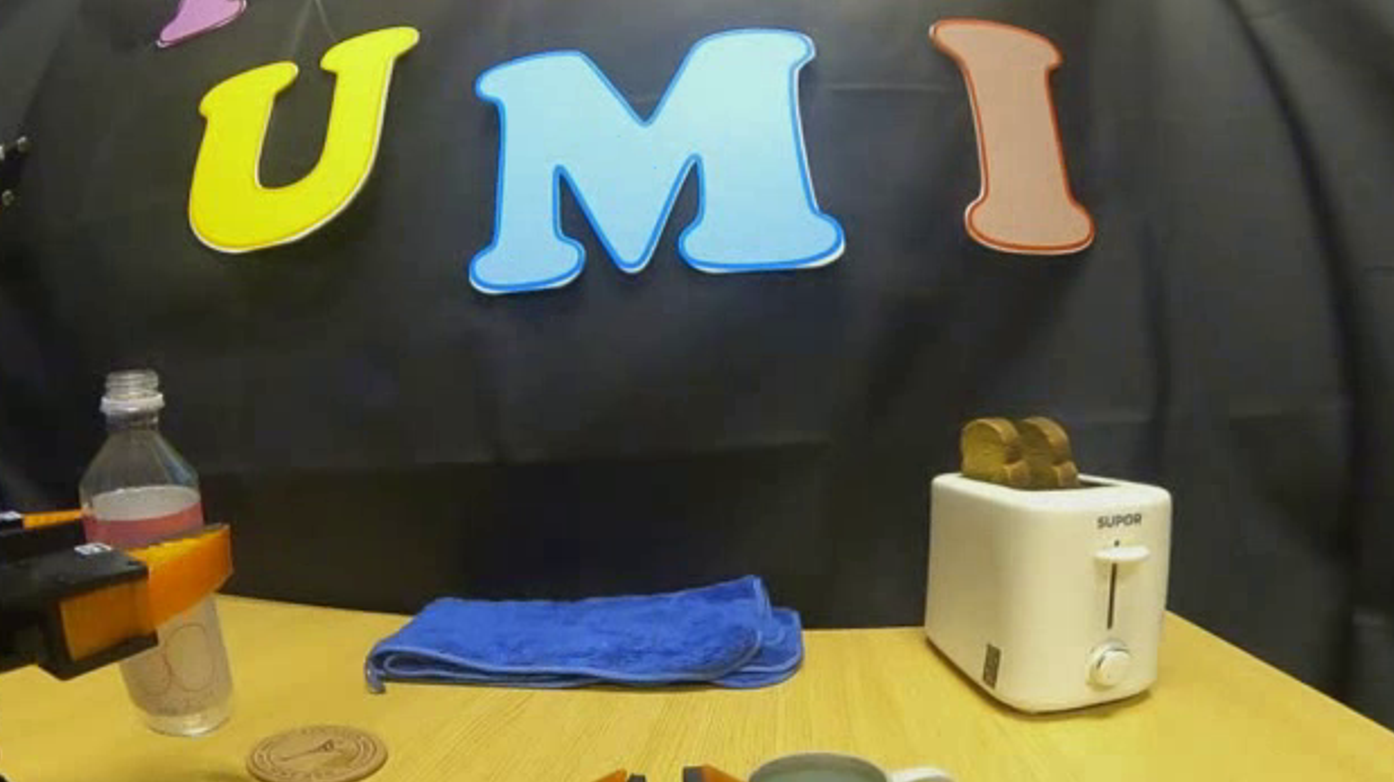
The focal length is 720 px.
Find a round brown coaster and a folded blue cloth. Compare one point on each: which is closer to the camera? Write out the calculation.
Round brown coaster: at (316, 756), depth: about 37.8 cm
Folded blue cloth: at (585, 632), depth: about 58.7 cm
Depths: 37.8 < 58.7
Closer to the camera: round brown coaster
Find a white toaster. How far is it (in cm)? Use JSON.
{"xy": [1047, 584], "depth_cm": 39.2}
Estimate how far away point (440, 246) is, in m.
0.663
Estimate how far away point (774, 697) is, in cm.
49.5
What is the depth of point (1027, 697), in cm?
40.0
